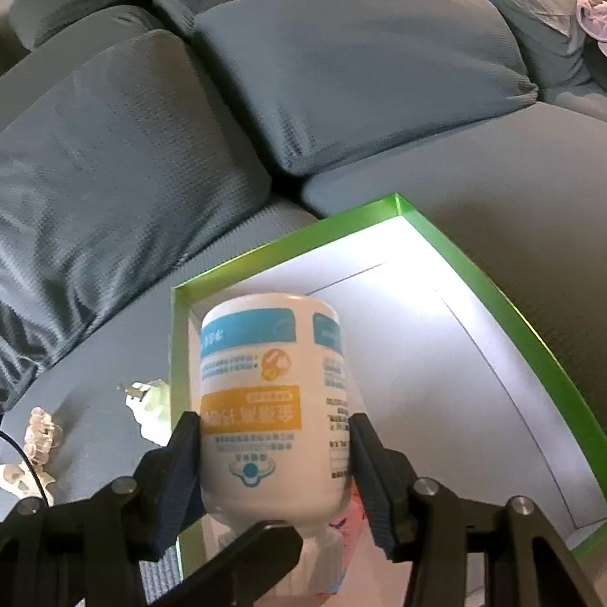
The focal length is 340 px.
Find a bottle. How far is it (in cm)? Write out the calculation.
Pixel: (274, 413)
Opposite edges: (202, 444), (348, 444)
Size in pixels = 348 − 202 = 146 px
Actual size ≈ 4.6 cm
Distance = focal length × actual size / size in pixels = 340 × 4.6 / 146 = 10.7 cm
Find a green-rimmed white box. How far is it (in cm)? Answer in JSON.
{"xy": [458, 386], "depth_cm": 19.5}
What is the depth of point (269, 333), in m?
0.106
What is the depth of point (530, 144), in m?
0.328
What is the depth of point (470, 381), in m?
0.194
